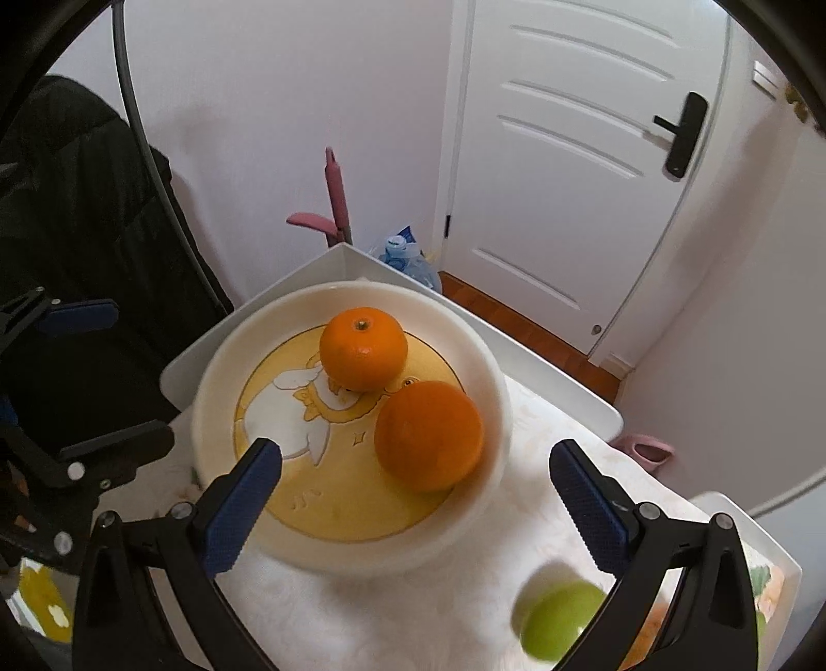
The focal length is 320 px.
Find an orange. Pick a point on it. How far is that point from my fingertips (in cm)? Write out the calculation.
Where the fingertips would meet: at (416, 439), depth ~ 12.9 cm
Orange: at (428, 436), depth ~ 15.1 cm
Forward = object depth - fingertip depth = 15.1 - 12.9 = 2.2 cm
Right of the fingertips ~ 0.6 cm
Down from the fingertips ~ 0.5 cm
Straight-line distance = sqrt(forward**2 + right**2 + down**2) = sqrt(2.2**2 + 0.6**2 + 0.5**2) = 2.3 cm
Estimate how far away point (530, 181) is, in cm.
88.0
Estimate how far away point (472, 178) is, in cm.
100.8
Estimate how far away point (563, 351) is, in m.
1.19
